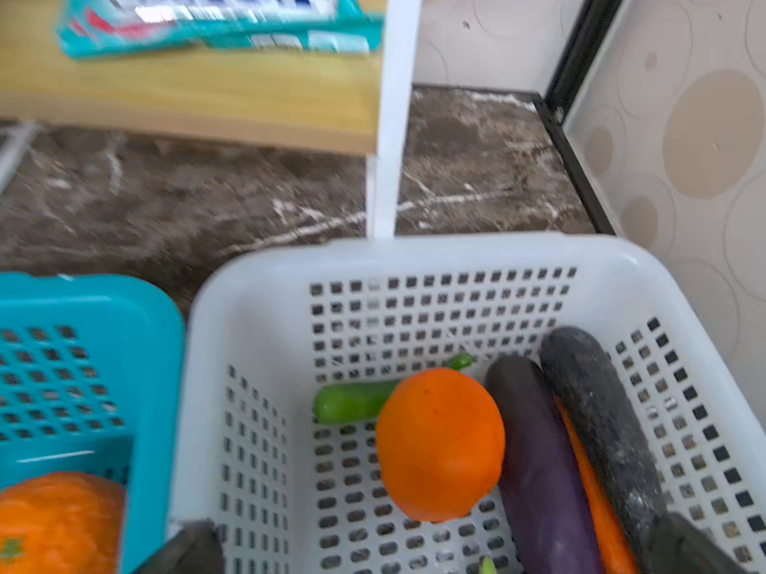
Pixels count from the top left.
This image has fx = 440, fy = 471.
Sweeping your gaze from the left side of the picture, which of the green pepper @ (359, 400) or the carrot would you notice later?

the carrot

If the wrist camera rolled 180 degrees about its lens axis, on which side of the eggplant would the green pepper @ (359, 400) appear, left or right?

right

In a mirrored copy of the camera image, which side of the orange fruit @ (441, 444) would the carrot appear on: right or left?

left

